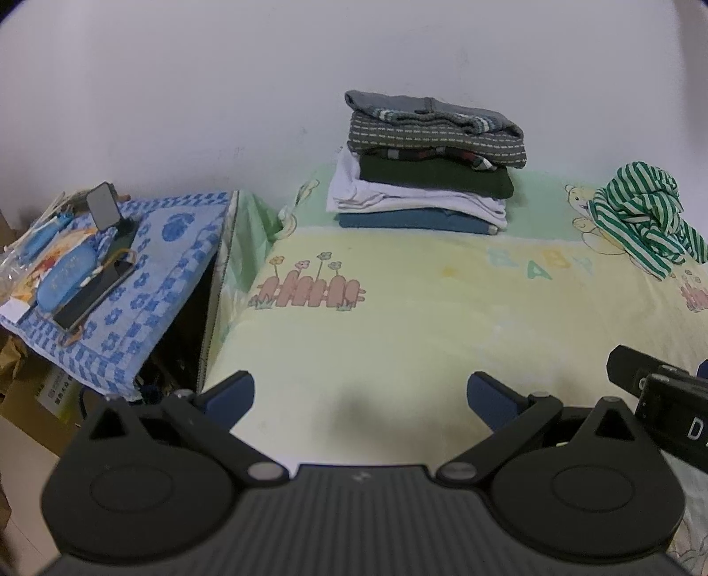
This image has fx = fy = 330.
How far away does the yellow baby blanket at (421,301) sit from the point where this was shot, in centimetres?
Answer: Approximately 35.6 cm
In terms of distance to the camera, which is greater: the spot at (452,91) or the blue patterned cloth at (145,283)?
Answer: The spot at (452,91)
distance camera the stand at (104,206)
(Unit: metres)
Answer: Approximately 0.457 m
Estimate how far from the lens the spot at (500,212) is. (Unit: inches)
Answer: Approximately 16.3 in
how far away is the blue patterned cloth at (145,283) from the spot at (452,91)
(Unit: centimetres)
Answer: Approximately 60.8 cm
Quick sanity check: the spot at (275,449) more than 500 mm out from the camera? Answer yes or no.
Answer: No
